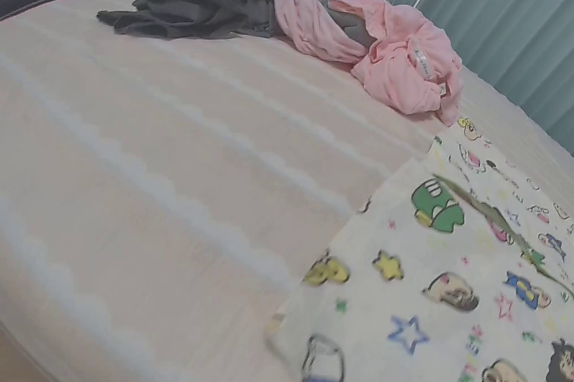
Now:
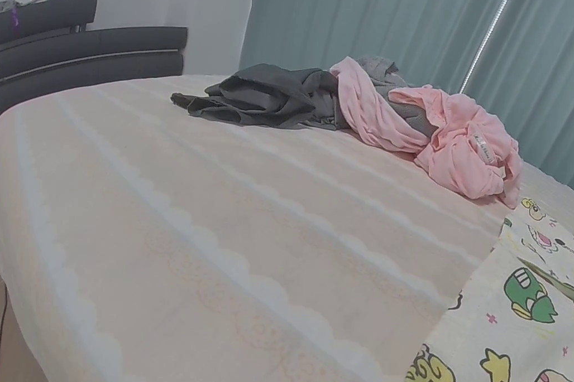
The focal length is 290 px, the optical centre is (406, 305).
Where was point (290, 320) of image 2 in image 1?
[212, 234]
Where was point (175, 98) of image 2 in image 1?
[101, 16]
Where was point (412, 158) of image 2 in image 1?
[349, 68]
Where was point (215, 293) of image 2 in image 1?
[146, 215]
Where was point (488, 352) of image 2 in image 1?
[380, 253]
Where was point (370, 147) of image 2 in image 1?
[304, 56]
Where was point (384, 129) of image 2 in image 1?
[321, 38]
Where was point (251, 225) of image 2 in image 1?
[176, 147]
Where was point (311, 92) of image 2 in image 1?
[244, 0]
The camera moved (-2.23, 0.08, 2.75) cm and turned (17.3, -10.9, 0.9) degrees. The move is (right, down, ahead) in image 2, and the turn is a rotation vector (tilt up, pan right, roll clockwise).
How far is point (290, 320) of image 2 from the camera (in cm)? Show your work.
Match in image 1: (212, 234)
Lens distortion: too large to triangulate
Depth by eye: about 13.4 cm
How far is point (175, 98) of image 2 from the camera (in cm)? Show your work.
Match in image 1: (101, 16)
Lens distortion: too large to triangulate
Depth by eye: about 29.4 cm
